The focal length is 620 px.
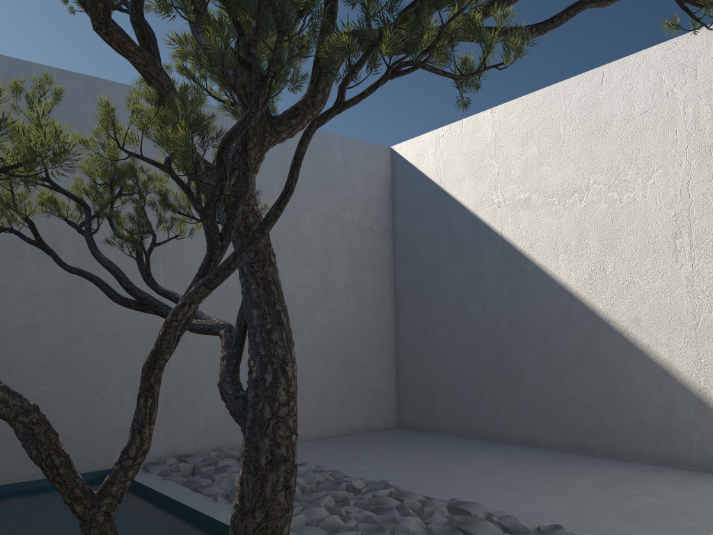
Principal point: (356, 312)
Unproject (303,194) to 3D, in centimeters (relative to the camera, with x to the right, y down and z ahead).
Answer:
(-47, -104, 541)

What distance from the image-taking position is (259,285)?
1.80 metres

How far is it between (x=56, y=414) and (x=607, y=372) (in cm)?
376

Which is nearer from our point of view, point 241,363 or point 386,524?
point 386,524

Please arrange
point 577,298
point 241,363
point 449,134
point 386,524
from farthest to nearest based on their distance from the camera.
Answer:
1. point 449,134
2. point 241,363
3. point 577,298
4. point 386,524

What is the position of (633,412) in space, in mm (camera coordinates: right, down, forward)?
(1871, 678, 4153)

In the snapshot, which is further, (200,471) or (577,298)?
(577,298)

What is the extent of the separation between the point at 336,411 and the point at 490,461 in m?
1.69

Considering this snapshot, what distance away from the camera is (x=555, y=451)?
14.9 feet

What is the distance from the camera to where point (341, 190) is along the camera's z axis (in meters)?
5.68

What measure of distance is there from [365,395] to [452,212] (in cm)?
185

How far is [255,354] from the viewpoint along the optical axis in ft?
5.77

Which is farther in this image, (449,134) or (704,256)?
(449,134)

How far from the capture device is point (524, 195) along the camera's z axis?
4.86 metres

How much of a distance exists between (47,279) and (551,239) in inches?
141

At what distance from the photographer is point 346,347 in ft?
18.5

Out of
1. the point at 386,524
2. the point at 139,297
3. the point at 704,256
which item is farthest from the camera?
the point at 704,256

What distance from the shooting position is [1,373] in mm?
3897

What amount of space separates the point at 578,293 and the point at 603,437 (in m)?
1.03

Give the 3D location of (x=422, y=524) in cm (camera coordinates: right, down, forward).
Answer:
(30, 97, 282)

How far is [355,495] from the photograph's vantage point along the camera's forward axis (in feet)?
11.1

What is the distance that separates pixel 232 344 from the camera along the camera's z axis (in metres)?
1.84

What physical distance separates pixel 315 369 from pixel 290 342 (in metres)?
3.63
